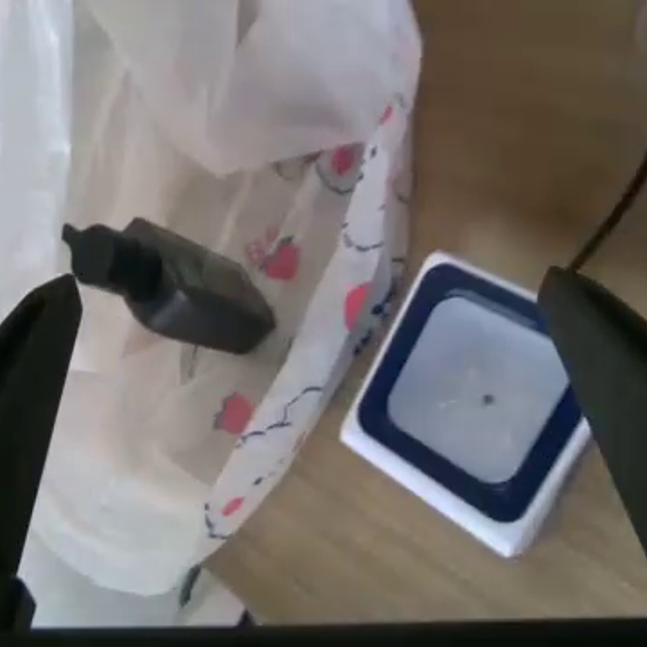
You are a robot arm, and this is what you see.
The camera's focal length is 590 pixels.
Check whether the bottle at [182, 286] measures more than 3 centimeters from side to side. Yes
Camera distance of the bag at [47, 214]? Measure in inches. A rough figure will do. About 11 inches
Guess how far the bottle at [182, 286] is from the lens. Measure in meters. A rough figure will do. About 0.31 meters
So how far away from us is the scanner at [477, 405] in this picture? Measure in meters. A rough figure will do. About 0.26 meters
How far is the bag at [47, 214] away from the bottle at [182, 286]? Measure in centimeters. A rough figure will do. About 8 centimeters
